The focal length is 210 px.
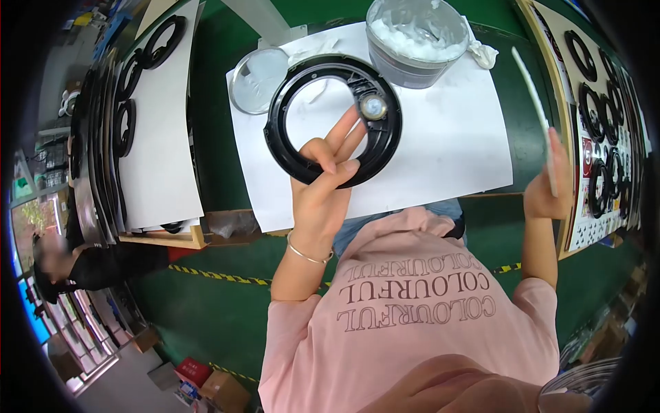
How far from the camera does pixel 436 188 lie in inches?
12.07

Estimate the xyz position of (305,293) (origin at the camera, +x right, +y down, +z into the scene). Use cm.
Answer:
(-4.7, 14.0, 31.8)

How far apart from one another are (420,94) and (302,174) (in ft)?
0.746

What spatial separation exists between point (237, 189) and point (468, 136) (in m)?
0.420

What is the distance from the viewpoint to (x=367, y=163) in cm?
20.3

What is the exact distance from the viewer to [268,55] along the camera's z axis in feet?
0.971

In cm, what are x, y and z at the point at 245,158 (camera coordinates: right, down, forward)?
(-16.2, -8.6, 35.3)

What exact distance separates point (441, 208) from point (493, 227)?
905mm

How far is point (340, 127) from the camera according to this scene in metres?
0.209

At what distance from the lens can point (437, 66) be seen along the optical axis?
18.6 cm

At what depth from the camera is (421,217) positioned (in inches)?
15.11

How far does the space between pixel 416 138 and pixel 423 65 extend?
0.125 meters

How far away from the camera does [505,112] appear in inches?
9.88

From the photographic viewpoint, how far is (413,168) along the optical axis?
308 mm

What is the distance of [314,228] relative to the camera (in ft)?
0.759

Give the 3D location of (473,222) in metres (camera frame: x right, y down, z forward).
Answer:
(0.741, 0.089, 0.951)

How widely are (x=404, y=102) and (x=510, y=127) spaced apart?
0.663 ft
